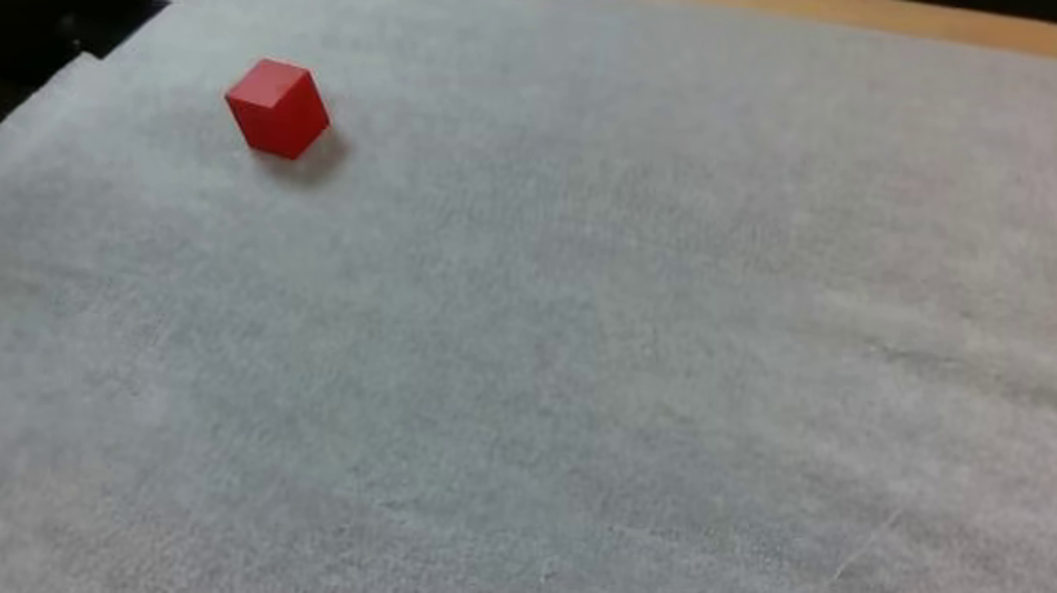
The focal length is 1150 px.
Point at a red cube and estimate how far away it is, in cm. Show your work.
Position in the image: (278, 111)
Edges: (256, 64), (301, 152)
Size in pixels = √((301 - 256)² + (152 - 64)²) = 99 px
True size ≈ 5.8 cm
Depth = focal length × true size / size in pixels = 1150 × 5.8 / 99 = 67.4 cm
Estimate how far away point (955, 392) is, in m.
0.515
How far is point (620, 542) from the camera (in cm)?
49.9
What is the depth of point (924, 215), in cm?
58.4
